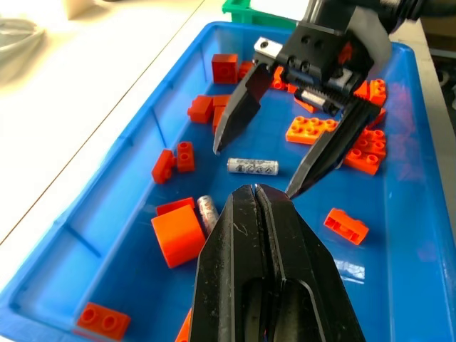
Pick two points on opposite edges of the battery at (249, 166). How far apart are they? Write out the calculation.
Real size ≈ 4.5 cm
Opposite edges: (226, 165), (278, 168)
Size in pixels = √((278 - 226)² + (168 - 165)²) = 52 px
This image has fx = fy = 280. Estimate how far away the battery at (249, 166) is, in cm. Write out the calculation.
Depth = focal length · real size / size in pixels = 280 · 4.5 / 52 = 24.2 cm
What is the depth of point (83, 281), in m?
0.186
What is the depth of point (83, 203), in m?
0.180
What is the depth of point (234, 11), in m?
0.324
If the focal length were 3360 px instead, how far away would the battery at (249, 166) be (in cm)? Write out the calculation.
Depth = focal length · real size / size in pixels = 3360 · 4.5 / 52 = 290.8 cm
